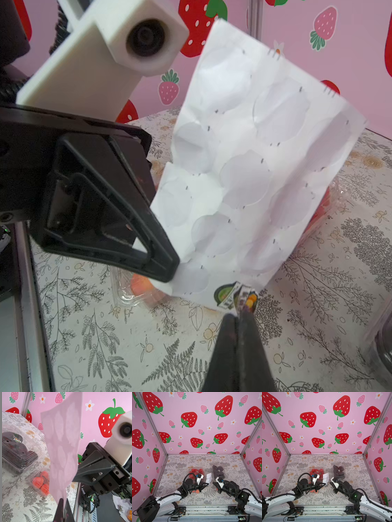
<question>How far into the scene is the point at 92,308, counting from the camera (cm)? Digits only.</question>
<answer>32.3</answer>
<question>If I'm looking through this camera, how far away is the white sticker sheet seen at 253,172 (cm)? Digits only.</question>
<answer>9.7</answer>
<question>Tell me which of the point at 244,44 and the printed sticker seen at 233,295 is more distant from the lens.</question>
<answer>printed sticker seen at 233,295</answer>
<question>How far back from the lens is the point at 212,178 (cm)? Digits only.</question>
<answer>10.5</answer>
